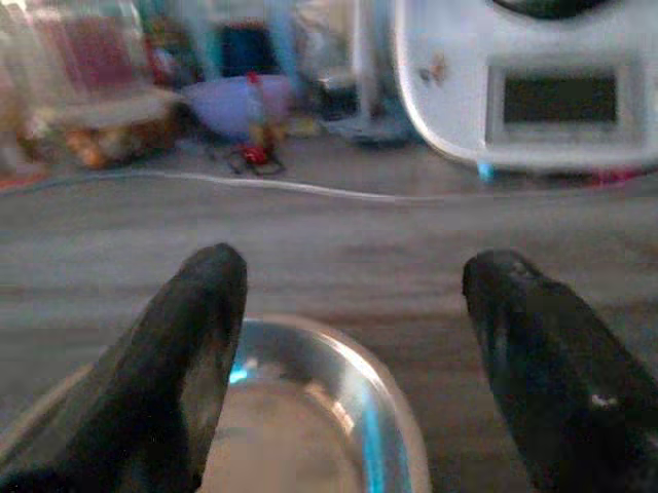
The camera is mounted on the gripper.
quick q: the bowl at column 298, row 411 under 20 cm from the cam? yep
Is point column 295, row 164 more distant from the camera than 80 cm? nope
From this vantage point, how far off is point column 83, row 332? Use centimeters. approx. 20.1 cm
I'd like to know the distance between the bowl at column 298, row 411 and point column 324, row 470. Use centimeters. approx. 2.5 cm
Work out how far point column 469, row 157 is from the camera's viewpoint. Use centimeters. approx. 34.4 cm
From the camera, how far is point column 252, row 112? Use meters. approx. 0.455 m
